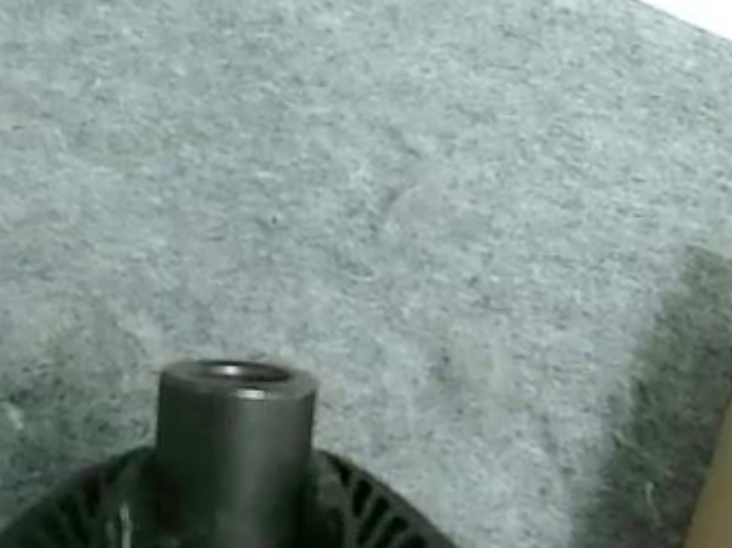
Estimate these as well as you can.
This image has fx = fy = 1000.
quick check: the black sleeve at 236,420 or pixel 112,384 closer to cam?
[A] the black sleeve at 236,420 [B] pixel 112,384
[A] the black sleeve at 236,420
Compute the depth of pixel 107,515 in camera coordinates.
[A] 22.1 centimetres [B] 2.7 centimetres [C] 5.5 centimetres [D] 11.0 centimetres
[D] 11.0 centimetres
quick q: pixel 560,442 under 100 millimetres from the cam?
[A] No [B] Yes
[A] No
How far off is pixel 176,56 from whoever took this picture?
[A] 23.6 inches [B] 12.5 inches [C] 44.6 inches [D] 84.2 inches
[B] 12.5 inches
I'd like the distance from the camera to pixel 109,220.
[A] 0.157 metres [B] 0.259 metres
[B] 0.259 metres
